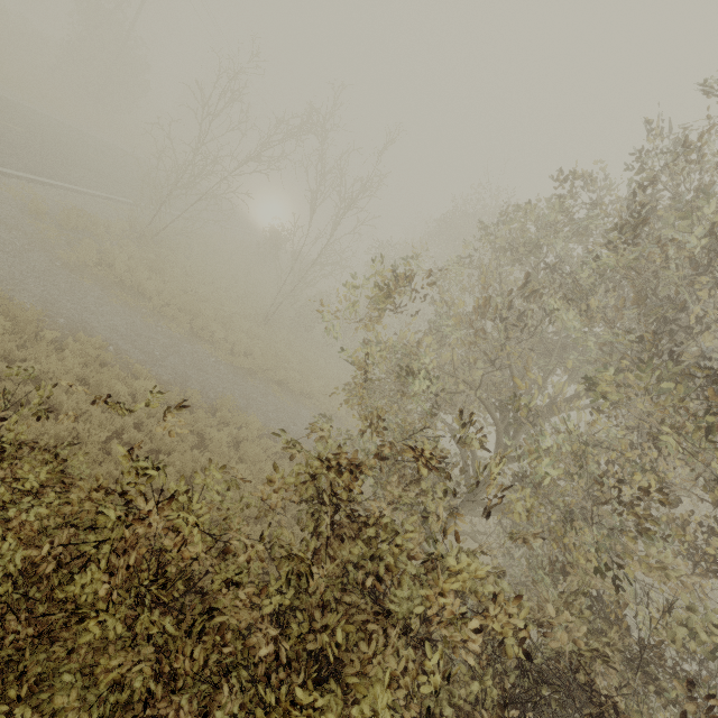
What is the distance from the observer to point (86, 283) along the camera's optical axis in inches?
466

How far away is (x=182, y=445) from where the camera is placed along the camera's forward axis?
29.6 feet

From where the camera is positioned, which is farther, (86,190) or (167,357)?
(86,190)

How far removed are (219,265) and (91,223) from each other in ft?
22.8

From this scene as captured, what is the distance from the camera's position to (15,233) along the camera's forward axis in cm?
1094

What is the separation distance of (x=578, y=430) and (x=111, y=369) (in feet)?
35.2

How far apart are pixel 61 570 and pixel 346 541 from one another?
253 centimetres

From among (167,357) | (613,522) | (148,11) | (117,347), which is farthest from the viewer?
(148,11)

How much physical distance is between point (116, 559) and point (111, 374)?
702 cm

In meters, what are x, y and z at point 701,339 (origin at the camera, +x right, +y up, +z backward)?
(4.84, 0.28, -5.07)

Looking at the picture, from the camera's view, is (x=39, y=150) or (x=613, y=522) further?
(x=39, y=150)

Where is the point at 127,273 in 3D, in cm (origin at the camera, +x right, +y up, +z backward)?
(-873, 323, -1353)

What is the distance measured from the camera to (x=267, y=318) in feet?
64.4

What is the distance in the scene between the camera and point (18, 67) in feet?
70.9

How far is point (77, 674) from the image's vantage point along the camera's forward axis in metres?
2.96

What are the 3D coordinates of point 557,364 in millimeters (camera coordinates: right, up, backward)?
(4309, -110, -7812)

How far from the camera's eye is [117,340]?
1084cm

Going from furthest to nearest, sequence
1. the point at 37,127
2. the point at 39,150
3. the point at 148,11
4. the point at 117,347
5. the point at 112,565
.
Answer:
1. the point at 148,11
2. the point at 37,127
3. the point at 39,150
4. the point at 117,347
5. the point at 112,565

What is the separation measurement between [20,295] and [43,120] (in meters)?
15.7

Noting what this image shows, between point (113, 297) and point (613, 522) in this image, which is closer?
point (613, 522)

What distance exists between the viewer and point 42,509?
119 inches

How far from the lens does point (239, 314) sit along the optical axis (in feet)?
59.4
